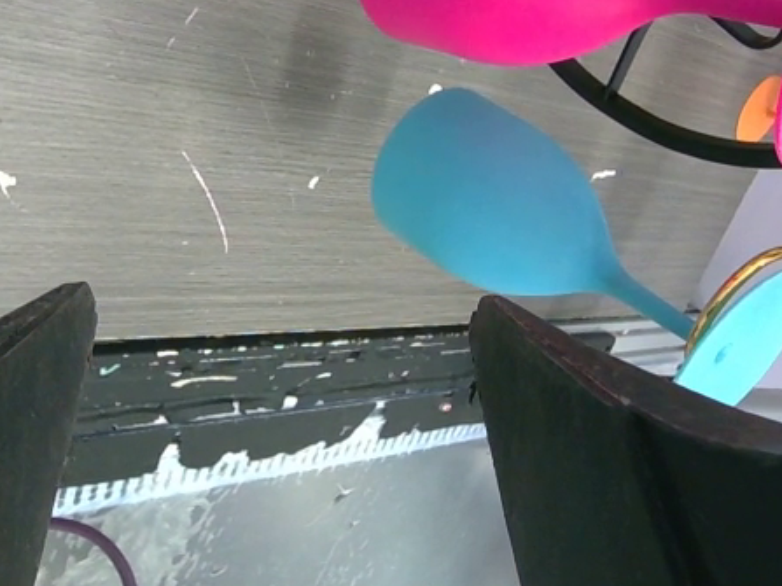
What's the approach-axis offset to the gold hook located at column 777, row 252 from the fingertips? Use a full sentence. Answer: Moving straight along its axis, the tool tip reaches the level of the gold hook located at column 777, row 252 after 55 mm.
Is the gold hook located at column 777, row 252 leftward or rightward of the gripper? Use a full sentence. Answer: Measured against the claw, the gold hook located at column 777, row 252 lies right.
